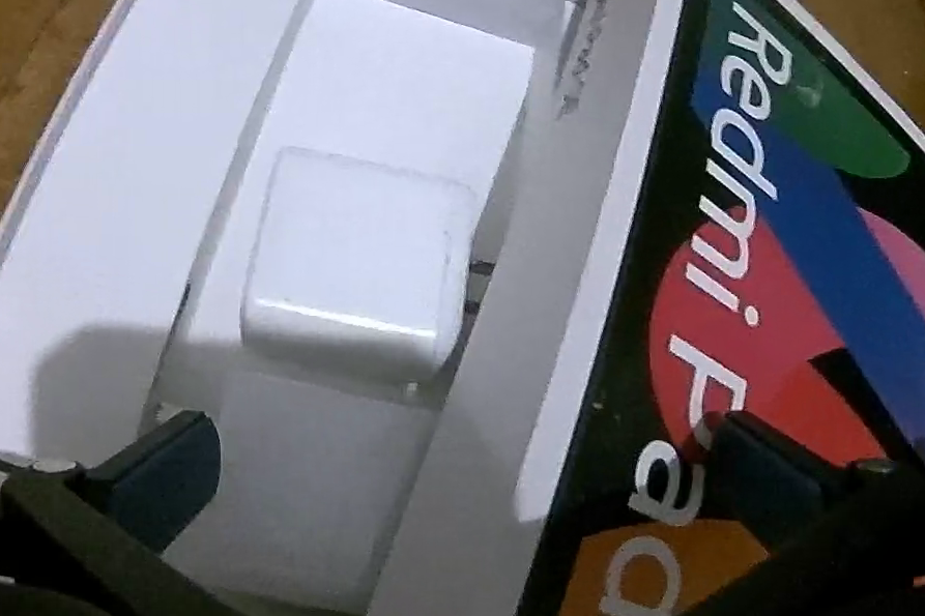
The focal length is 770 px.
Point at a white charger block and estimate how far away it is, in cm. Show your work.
Pixel: (383, 312)
Edge pixels: (254, 247), (465, 292)
Size in the image = √((465 - 254)² + (292 - 247)²) = 216 px
Real size ≈ 5.3 cm
Depth = focal length · real size / size in the image = 770 · 5.3 / 216 = 18.9 cm
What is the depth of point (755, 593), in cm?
6.9
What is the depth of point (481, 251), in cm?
23.2
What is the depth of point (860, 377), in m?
0.18
